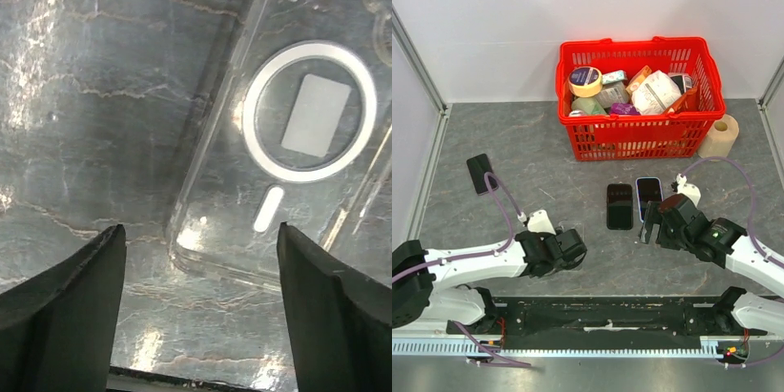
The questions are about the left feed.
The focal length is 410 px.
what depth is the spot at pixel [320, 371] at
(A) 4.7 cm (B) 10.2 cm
B
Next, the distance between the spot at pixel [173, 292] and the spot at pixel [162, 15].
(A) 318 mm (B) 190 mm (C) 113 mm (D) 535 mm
C
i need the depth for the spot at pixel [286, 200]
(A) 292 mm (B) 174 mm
B
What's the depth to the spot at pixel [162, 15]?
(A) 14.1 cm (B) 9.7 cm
A
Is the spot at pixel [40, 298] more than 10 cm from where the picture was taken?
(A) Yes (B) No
B
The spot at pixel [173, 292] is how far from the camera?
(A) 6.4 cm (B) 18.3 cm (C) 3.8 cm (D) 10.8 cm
B
